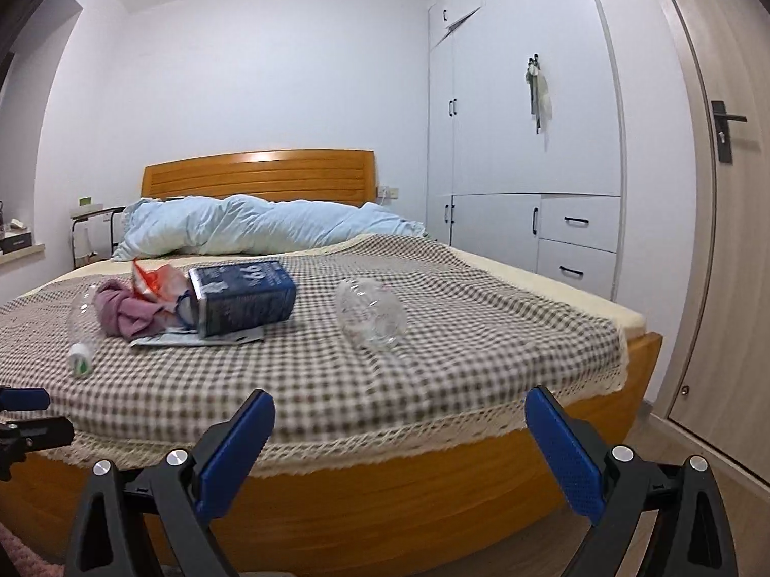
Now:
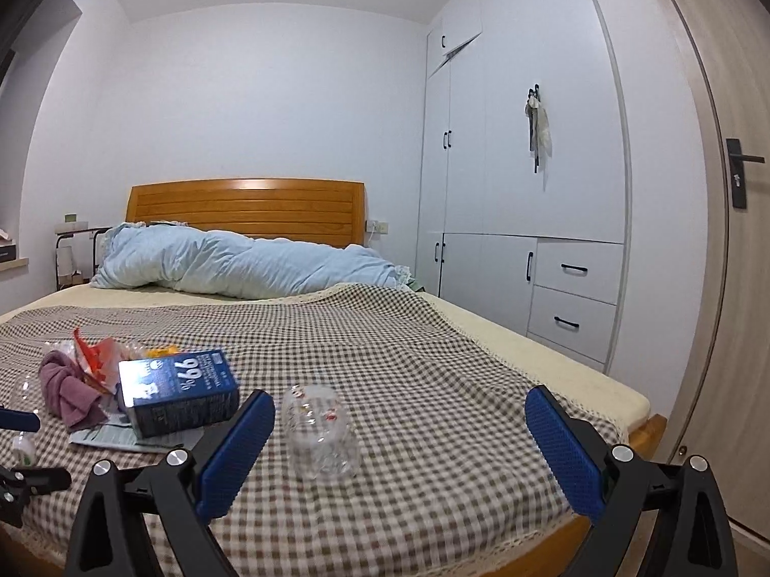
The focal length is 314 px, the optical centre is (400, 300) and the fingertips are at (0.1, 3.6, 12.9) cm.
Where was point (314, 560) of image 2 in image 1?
[374, 396]
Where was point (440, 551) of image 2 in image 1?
[478, 392]
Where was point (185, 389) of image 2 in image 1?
[251, 285]
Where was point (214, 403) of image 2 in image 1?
[275, 300]
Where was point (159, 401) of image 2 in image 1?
[229, 294]
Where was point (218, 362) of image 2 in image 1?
[277, 268]
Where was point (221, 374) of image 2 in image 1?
[281, 276]
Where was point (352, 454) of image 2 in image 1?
[396, 332]
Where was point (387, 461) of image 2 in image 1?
[425, 337]
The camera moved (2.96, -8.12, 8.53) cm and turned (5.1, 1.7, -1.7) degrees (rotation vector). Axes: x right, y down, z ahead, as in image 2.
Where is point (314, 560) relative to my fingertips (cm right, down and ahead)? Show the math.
Same point in image 1: (374, 396)
Lens distortion: too large to triangulate
Estimated depth ≈ 15.6 cm
Right of the camera ≈ -6.0 cm
Down from the camera ≈ 18.1 cm
From the fingertips = (right, down, depth) − fingertips = (-6.0, 18.1, 15.6) − (0.1, 3.6, 12.9) = (-6.1, 14.5, 2.7) cm
Would closing now pinch that exact spot? no
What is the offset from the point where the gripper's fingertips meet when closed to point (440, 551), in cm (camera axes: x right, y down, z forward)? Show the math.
Same point in image 1: (478, 392)
Lens distortion: too large to triangulate
Estimated depth ≈ 18.2 cm
Right of the camera ≈ 3.0 cm
Down from the camera ≈ 19.2 cm
From the fingertips = (right, down, depth) − fingertips = (3.0, 19.2, 18.2) − (0.1, 3.6, 12.9) = (2.9, 15.6, 5.3) cm
Would closing now pinch that exact spot? no
